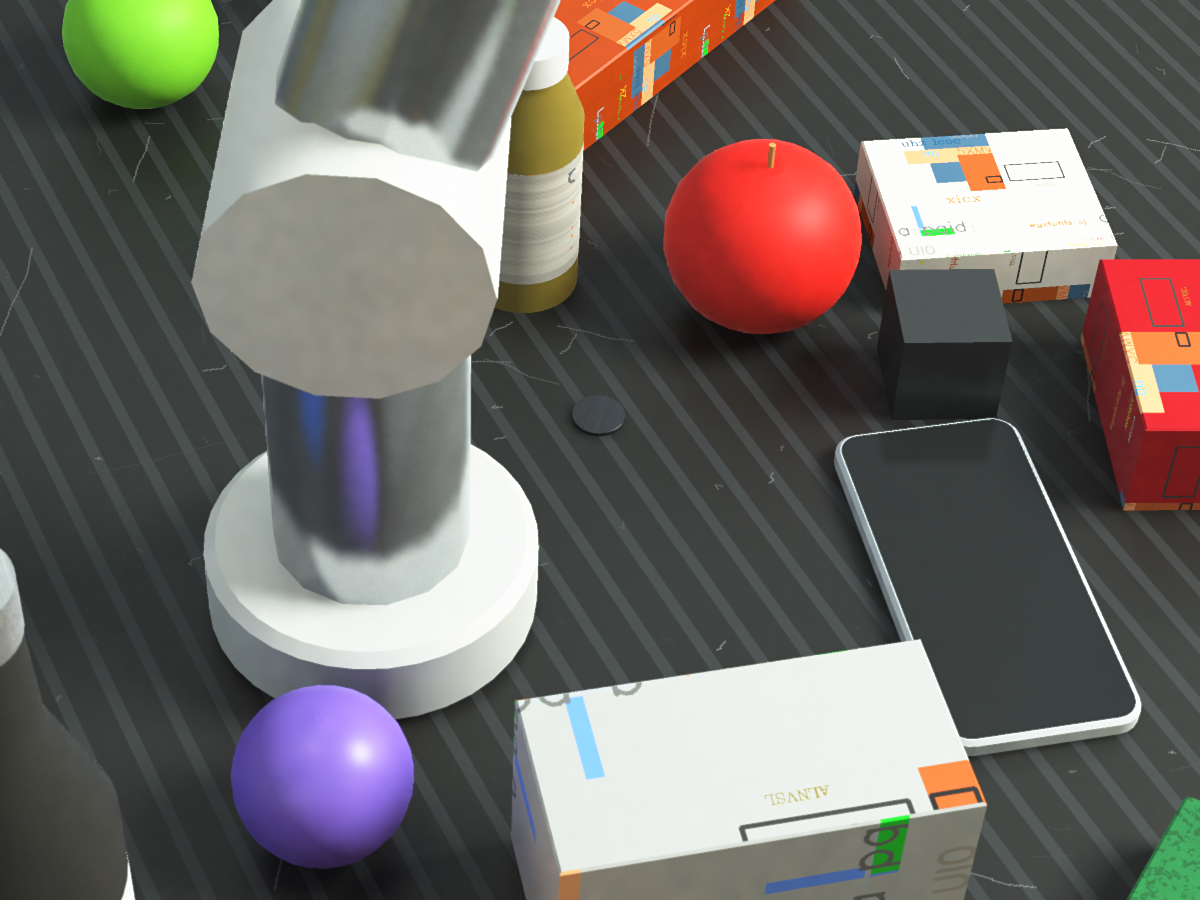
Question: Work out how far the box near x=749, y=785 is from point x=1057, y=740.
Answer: approx. 150 millimetres

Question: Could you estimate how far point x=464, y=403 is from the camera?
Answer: approx. 811 millimetres

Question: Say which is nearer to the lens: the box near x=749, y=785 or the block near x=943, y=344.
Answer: the box

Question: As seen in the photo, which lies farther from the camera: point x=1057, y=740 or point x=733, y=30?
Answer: point x=733, y=30

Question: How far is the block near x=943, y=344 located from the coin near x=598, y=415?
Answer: approx. 130 millimetres

